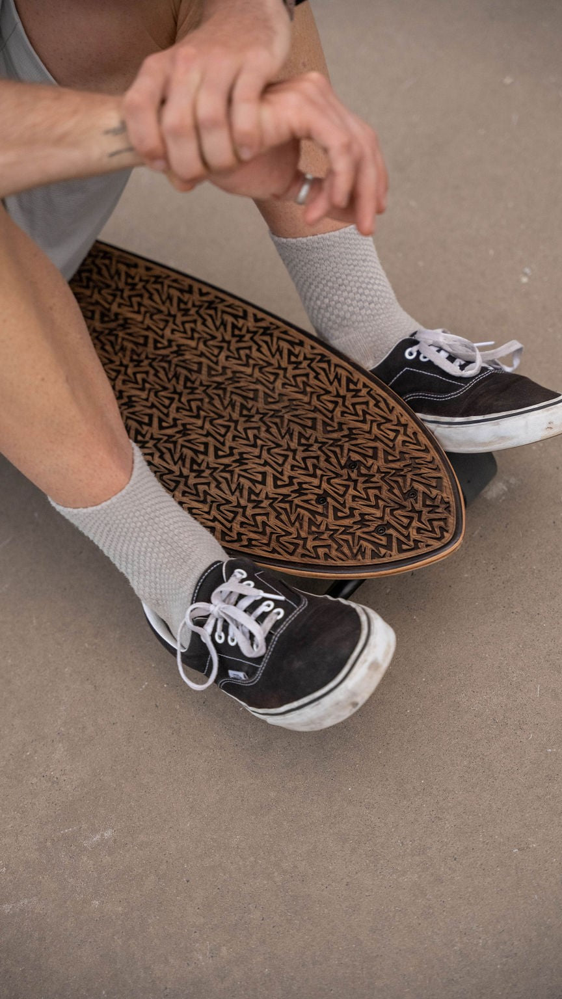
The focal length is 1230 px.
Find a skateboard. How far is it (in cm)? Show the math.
Pixel: (269, 428)
Endpoints: (74, 281), (443, 557)
Apparent span = √((443 − 74)² + (557 − 281)²) = 461 px
Real span ≈ 45.7 cm
Depth = focal length × real span ÷ apparent span = 1230 × 45.7 ÷ 461 = 121.9 cm
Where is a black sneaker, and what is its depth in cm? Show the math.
Pixel: (279, 646)
Endpoints: (143, 605), (379, 678)
Apparent span = √((379 − 143)² + (678 − 605)²) = 247 px
Real span ≈ 21.3 cm
Depth = focal length × real span ÷ apparent span = 1230 × 21.3 ÷ 247 = 106.1 cm
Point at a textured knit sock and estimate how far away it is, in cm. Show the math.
Pixel: (150, 542)
Endpoints: (114, 495), (190, 601)
Apparent span = √((190 − 114)² + (601 − 495)²) = 130 px
Real span ≈ 11.6 cm
Depth = focal length × real span ÷ apparent span = 1230 × 11.6 ÷ 130 = 109.8 cm
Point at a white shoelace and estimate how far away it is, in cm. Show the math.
Pixel: (462, 352)
Endpoints: (409, 346), (519, 359)
Apparent span = √((519 − 409)² + (359 − 346)²) = 111 px
Real span ≈ 11.0 cm
Depth = focal length × real span ÷ apparent span = 1230 × 11.0 ÷ 111 = 121.9 cm
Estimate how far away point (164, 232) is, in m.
1.587
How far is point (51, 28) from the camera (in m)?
1.110
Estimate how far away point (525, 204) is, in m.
1.545
